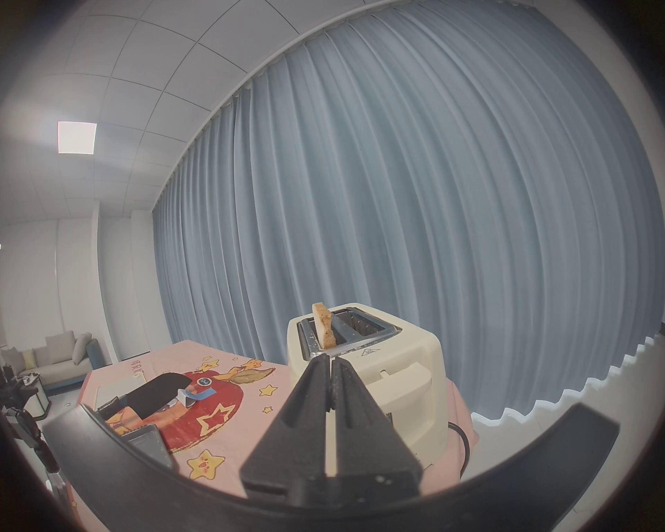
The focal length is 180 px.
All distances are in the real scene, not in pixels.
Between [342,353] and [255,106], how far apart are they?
5.729 ft

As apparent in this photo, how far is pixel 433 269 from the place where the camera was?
70.4 centimetres

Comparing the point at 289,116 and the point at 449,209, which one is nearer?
the point at 449,209

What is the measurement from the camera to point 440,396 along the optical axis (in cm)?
11.9

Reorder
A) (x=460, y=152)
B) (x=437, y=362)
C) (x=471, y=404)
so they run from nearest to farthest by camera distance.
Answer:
(x=437, y=362), (x=460, y=152), (x=471, y=404)

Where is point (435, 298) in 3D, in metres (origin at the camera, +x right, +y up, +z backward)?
(0.445, -0.144, -0.710)

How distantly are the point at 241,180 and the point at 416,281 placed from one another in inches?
50.50

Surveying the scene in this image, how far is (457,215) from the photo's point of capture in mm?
633

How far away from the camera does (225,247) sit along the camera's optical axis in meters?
1.269

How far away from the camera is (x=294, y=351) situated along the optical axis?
0.546 ft

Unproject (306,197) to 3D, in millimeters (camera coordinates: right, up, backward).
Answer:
(-142, 363, -921)

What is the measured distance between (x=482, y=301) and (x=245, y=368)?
922 mm

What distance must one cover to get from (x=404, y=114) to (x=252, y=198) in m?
1.044

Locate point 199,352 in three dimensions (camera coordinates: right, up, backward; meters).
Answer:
(-0.545, -0.358, -0.589)

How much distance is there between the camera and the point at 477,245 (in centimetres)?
61.2

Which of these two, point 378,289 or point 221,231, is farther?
point 221,231

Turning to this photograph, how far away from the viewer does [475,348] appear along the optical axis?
0.644 meters

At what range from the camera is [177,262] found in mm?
1907

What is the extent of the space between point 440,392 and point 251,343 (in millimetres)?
1397

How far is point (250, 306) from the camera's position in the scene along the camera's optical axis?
3.724 feet

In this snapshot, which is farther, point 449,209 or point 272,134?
point 272,134

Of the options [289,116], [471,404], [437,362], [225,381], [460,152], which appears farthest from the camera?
[289,116]

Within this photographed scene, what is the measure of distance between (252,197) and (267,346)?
3.381 ft
